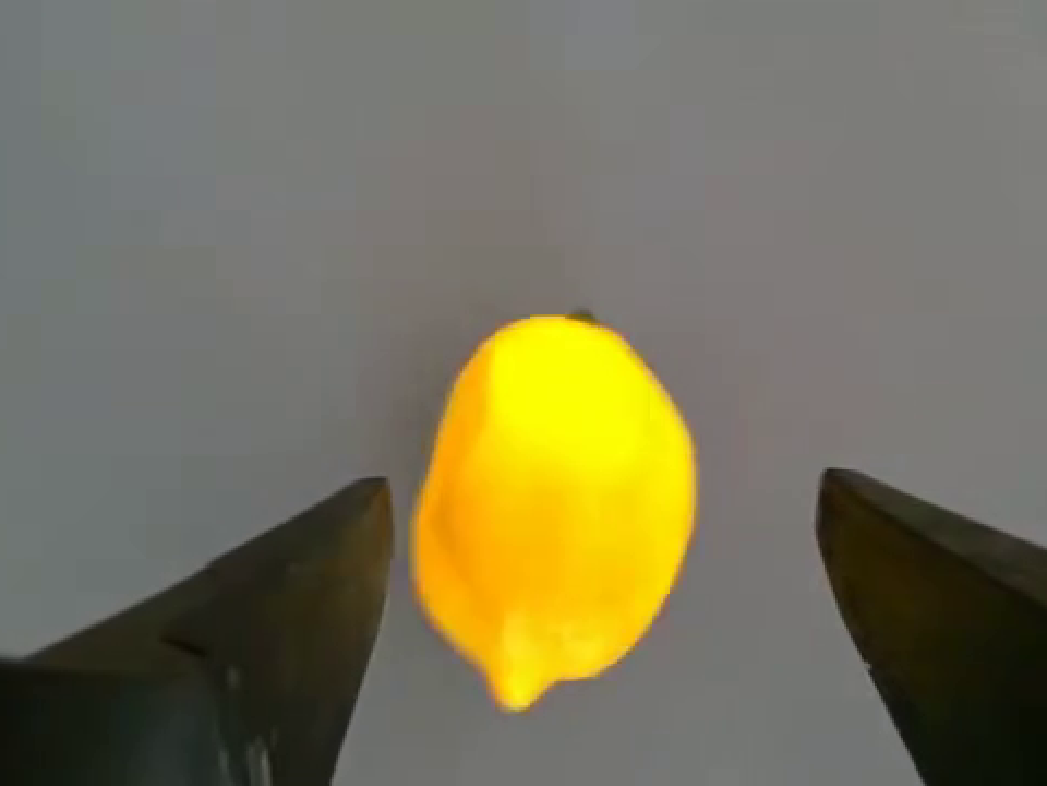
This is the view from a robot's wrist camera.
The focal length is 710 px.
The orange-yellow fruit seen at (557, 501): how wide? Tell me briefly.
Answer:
Looks like 48 mm.
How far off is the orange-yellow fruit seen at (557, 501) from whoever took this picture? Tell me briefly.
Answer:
The camera is 116 mm from the orange-yellow fruit seen at (557, 501).
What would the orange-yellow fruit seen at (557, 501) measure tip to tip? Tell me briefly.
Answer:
68 mm or so.
